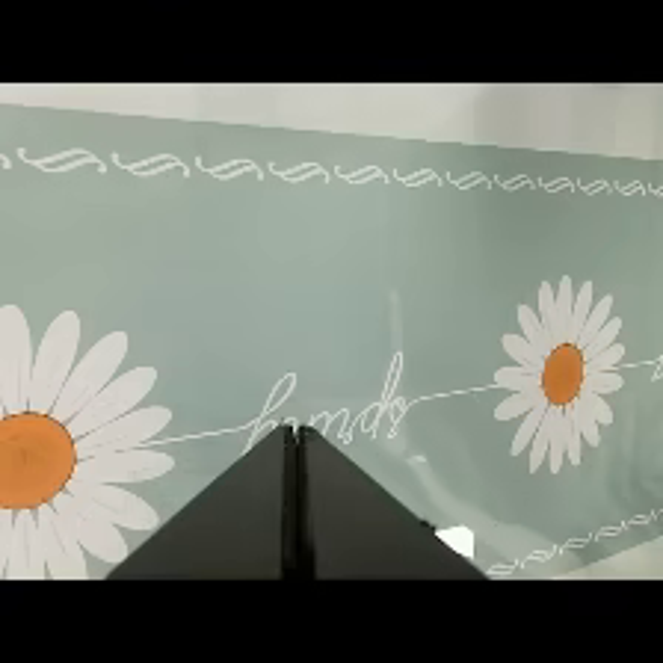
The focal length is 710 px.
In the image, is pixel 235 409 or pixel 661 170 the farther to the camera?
pixel 661 170

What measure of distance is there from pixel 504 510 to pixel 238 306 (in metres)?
0.215

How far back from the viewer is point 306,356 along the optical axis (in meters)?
0.332

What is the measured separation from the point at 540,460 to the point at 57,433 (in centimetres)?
28.7

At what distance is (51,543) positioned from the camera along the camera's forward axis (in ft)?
0.912

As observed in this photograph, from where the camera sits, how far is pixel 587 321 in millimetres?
442

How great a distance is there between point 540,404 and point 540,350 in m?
0.032

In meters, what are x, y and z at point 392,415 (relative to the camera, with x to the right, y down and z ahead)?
(0.042, 0.037, 0.364)

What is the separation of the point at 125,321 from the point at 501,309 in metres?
0.215

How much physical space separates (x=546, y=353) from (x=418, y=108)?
0.167 m

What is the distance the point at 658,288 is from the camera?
0.478 meters

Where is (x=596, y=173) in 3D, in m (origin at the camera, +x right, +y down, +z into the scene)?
(0.174, -0.103, 0.429)

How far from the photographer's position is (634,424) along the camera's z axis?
1.580ft

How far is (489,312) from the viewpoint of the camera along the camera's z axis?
1.296 ft

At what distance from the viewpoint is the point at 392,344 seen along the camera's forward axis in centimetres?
35.9

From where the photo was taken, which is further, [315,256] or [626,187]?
[626,187]

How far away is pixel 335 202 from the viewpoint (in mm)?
332

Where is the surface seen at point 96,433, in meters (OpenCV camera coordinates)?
(-0.085, 0.036, 0.283)

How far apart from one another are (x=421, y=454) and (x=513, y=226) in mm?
137

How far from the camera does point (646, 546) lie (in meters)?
0.506

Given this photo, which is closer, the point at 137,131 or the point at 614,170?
the point at 137,131
